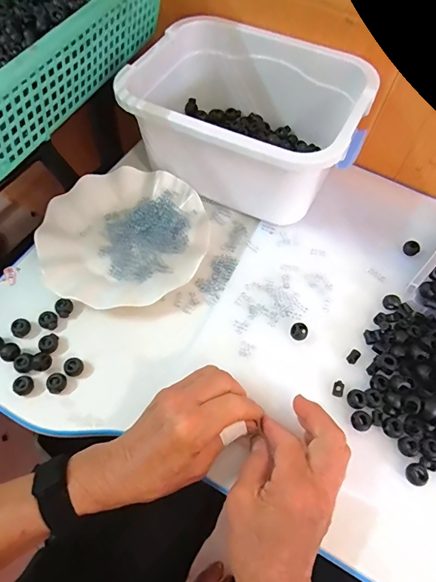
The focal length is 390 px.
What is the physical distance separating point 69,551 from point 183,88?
571mm

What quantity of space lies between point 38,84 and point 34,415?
0.948 ft

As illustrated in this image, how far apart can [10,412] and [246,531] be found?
0.773 feet

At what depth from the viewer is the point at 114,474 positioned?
29.6 cm

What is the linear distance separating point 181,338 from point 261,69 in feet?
1.16

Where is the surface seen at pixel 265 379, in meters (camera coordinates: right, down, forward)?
(0.045, 0.085, 0.376)

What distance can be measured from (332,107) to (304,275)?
0.673ft

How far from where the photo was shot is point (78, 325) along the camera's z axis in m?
0.41

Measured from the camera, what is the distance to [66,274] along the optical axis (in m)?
0.41

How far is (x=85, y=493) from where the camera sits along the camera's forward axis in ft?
0.95

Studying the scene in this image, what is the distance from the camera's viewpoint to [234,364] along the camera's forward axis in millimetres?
384

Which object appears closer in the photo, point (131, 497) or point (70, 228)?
point (131, 497)

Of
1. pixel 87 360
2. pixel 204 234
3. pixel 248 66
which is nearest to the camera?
pixel 87 360

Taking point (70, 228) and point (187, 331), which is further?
point (70, 228)

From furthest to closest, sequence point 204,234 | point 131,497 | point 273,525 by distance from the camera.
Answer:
point 204,234 > point 131,497 > point 273,525

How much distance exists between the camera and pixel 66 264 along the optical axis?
1.389ft

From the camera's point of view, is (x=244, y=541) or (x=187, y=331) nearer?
(x=244, y=541)

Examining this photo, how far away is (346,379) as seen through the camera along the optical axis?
0.38 m

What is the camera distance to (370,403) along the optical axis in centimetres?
36.5

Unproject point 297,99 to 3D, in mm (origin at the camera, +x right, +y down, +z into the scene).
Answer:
(102, -244, 501)

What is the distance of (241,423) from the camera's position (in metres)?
0.33

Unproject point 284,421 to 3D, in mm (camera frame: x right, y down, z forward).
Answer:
(60, 118, 356)

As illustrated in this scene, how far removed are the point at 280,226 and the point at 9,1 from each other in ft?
1.42
